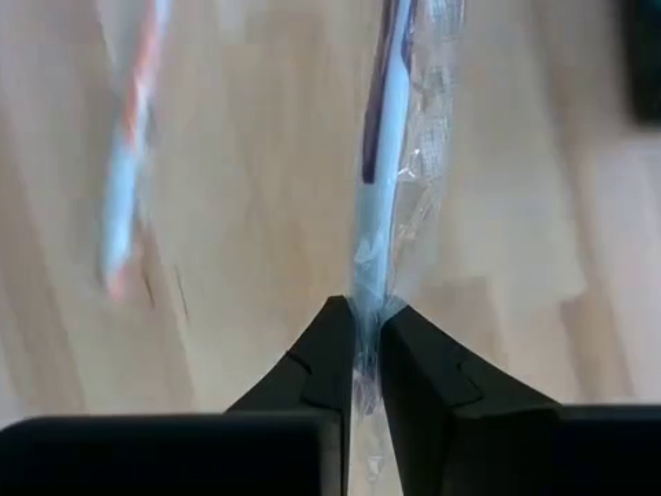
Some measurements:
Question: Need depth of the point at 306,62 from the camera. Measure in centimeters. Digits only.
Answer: 18.8

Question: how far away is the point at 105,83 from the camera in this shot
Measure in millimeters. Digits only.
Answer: 183

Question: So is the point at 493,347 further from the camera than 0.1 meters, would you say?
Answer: yes

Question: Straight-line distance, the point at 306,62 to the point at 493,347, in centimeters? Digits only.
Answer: 14.6

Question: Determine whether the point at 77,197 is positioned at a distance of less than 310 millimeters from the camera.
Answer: yes

